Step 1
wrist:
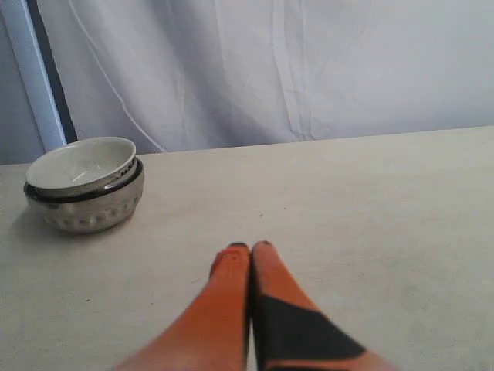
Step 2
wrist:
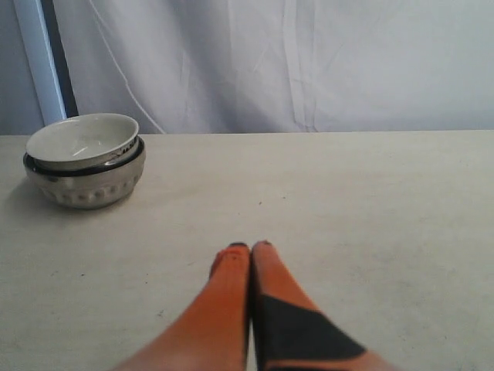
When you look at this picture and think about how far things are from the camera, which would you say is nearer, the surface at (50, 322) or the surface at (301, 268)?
surface at (50, 322)
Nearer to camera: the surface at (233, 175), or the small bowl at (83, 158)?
small bowl at (83, 158)
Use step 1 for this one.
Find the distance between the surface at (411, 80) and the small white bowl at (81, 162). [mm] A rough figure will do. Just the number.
606
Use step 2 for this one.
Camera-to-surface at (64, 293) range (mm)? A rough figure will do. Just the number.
354
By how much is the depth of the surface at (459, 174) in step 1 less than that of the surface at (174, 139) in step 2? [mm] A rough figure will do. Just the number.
105
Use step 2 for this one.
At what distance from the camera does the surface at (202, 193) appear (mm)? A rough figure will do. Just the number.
511
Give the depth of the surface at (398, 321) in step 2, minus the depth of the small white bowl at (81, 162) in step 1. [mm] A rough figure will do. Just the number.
-185
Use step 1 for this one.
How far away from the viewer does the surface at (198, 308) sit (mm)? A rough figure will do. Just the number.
79
